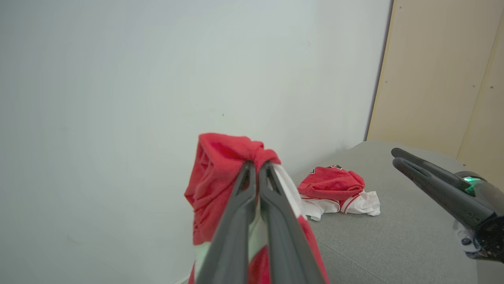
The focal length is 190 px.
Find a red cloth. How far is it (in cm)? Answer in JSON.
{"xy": [333, 184], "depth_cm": 51.3}
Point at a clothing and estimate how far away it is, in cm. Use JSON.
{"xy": [225, 151], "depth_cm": 10.3}
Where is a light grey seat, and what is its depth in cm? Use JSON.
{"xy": [396, 247], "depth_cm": 41.9}
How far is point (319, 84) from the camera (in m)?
0.923
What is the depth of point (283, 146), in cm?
84.5
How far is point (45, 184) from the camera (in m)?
0.345
